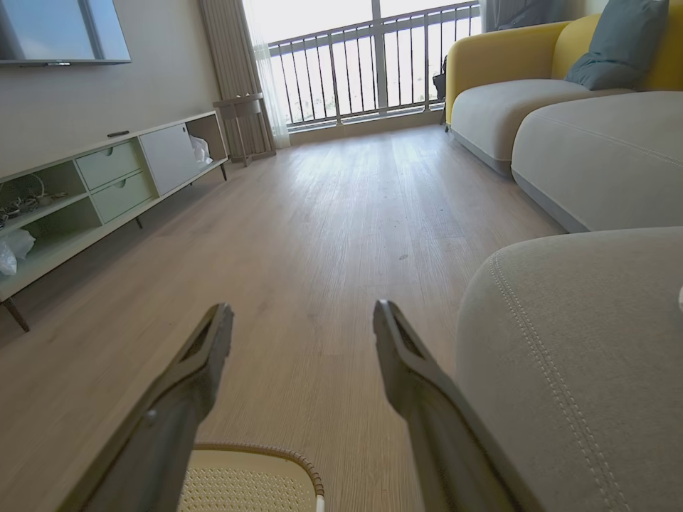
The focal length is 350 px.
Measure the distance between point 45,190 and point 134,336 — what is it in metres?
0.86

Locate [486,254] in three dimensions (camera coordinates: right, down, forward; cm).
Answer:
(44.1, -0.5, 115.1)

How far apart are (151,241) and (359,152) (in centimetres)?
167.7

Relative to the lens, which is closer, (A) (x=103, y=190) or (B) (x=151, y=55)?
(A) (x=103, y=190)

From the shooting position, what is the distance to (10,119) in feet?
4.42

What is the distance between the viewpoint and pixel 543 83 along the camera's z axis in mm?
1790

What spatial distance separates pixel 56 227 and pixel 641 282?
1.87 metres

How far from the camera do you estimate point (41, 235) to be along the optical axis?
1.37 meters

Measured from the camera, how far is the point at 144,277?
4.401 ft

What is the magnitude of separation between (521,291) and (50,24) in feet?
7.37

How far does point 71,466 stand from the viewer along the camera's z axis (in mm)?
622

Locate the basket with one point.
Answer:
(251, 483)

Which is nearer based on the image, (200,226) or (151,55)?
(200,226)

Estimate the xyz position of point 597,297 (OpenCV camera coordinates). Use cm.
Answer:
(23.1, 3.8, 34.6)

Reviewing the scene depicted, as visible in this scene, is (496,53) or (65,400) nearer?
(65,400)

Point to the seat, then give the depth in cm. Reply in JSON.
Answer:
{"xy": [593, 342], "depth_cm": 30.5}

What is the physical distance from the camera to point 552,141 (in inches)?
45.45

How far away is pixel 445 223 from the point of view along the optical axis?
4.547ft

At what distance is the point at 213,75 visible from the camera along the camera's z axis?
3222mm
